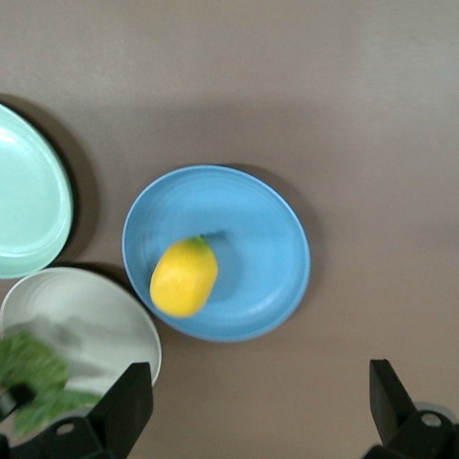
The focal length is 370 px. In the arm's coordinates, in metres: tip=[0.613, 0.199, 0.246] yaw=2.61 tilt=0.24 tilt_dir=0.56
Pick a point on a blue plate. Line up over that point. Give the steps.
Blue plate: pixel (252, 231)
Spot straight below the gripper: (298, 218)
Error right in the picture ≈ -0.049 m
Error up in the picture ≈ -0.019 m
Picture right, in the arm's axes = (cos(yaw), sin(yaw)) = (cos(2.61), sin(2.61)) = (-0.862, 0.507)
Picture up, in the arm's axes = (-sin(yaw), cos(yaw)) = (-0.507, -0.862)
Move = error right · picture right + error up · picture up = -0.049 · (-0.862, 0.507) + (-0.019) · (-0.507, -0.862) = (0.052, -0.008) m
Target = tip + move = (0.613, 0.199) + (0.052, -0.008) = (0.665, 0.191) m
Distance to move = √(0.052² + (-0.008)²) = 0.053 m
Lined up before moving (within 0.02 m)? 0.053 ≥ 0.02, so no
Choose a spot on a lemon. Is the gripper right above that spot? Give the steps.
Lemon: pixel (185, 273)
Spot straight below the gripper: (298, 218)
Error right in the picture ≈ -0.105 m
Error up in the picture ≈ -0.042 m
Picture right, in the arm's axes = (cos(yaw), sin(yaw)) = (cos(2.61), sin(2.61)) = (-0.862, 0.507)
Picture up, in the arm's axes = (-sin(yaw), cos(yaw)) = (-0.507, -0.862)
Move = error right · picture right + error up · picture up = -0.105 · (-0.862, 0.507) + (-0.042) · (-0.507, -0.862) = (0.112, -0.017) m
Target = tip + move = (0.613, 0.199) + (0.112, -0.017) = (0.725, 0.182) m
Distance to move = √(0.112² + (-0.017)²) = 0.113 m
Lined up (within 0.02 m)? 0.113 ≥ 0.02, so no
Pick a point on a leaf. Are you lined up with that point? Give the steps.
Leaf: pixel (33, 416)
Spot straight below the gripper: (298, 218)
Error right in the picture ≈ -0.304 m
Error up in the picture ≈ -0.230 m
Picture right, in the arm's axes = (cos(yaw), sin(yaw)) = (cos(2.61), sin(2.61)) = (-0.862, 0.507)
Picture up, in the arm's axes = (-sin(yaw), cos(yaw)) = (-0.507, -0.862)
Move = error right · picture right + error up · picture up = -0.304 · (-0.862, 0.507) + (-0.230) · (-0.507, -0.862) = (0.379, 0.044) m
Target = tip + move = (0.613, 0.199) + (0.379, 0.044) = (0.992, 0.243) m
Distance to move = √(0.379² + 0.044²) = 0.382 m
Lined up (within 0.02 m)? 0.382 ≥ 0.02, so no
